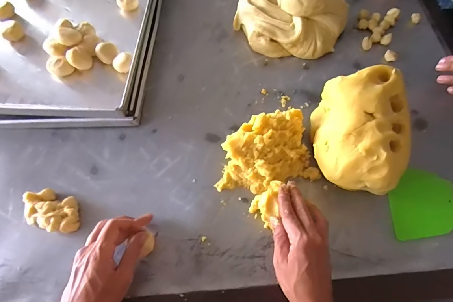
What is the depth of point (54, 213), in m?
0.409
